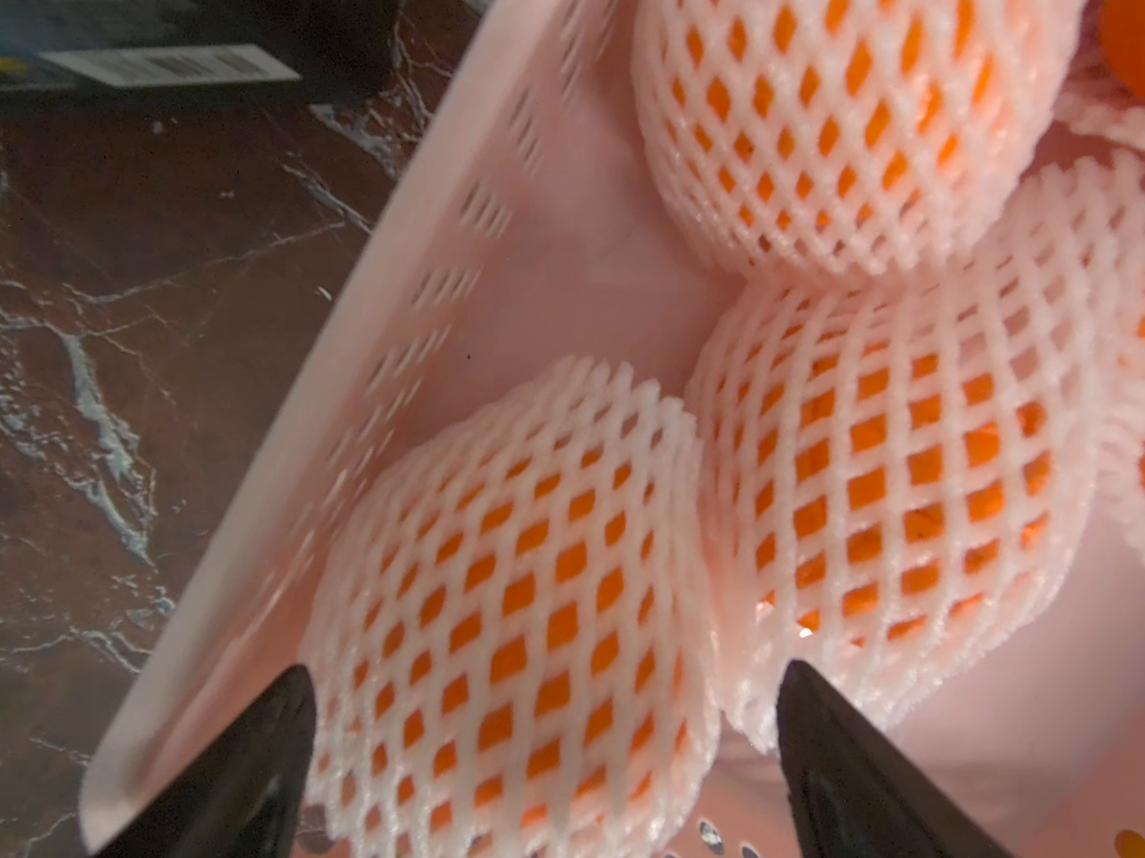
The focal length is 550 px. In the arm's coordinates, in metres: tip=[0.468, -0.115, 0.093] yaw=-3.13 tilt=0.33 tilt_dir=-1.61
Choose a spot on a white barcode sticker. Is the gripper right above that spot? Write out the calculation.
White barcode sticker: pixel (167, 64)
Going straight down, the gripper lands at: (545, 685)
Error right in the image ≈ -0.073 m
Error up in the image ≈ 0.105 m
Image right, in the arm's axes = (cos(yaw), sin(yaw)) = (cos(-3.13), sin(-3.13)) = (-1.000, -0.012)
Image up, in the arm's axes = (-sin(yaw), cos(yaw)) = (0.012, -1.000)
Move = error right · image right + error up · image up = -0.073 · (-1.000, -0.012) + 0.105 · (0.012, -1.000) = (0.074, -0.104) m
Goal = tip + move = (0.468, -0.115) + (0.074, -0.104) = (0.542, -0.219) m
Length of the move = √(0.074² + (-0.104)²) = 0.128 m
Lined up (within 0.02 m)? 0.128 ≥ 0.02, so no
